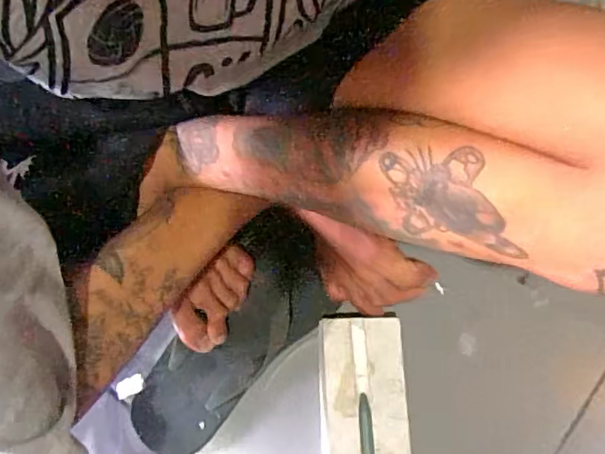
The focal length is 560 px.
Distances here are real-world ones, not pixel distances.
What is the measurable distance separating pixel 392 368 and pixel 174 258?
22.0cm

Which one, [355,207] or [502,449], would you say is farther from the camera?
[502,449]

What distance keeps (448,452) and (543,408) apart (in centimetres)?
9.8

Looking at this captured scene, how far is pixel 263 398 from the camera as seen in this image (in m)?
0.523

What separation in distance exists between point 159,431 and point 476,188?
1.155 ft

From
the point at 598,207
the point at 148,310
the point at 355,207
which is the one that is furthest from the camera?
the point at 148,310

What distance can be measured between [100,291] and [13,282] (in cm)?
8.6

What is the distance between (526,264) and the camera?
0.325 meters

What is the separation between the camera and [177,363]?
51.3cm

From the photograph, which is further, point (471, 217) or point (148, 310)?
point (148, 310)

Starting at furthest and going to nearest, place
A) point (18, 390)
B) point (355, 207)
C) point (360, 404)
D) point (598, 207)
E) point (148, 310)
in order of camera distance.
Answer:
point (360, 404) > point (148, 310) > point (355, 207) > point (18, 390) > point (598, 207)

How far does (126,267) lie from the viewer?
41.2cm

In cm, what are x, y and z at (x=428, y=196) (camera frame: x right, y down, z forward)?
(7.3, -1.7, 33.3)

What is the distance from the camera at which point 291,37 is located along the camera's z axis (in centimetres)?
38.4

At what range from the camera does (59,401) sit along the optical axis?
13.21 inches

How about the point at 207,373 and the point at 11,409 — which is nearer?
the point at 11,409

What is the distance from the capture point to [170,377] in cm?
50.7

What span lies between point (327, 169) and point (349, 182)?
19mm

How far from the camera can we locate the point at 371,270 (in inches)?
19.28

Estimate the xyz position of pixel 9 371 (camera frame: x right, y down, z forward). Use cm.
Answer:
(-17.0, 8.4, 30.7)

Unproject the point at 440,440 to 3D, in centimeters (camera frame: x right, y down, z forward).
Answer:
(13.0, 20.2, 52.7)

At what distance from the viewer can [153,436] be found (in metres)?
0.486

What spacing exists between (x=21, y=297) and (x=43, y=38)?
14.8 cm
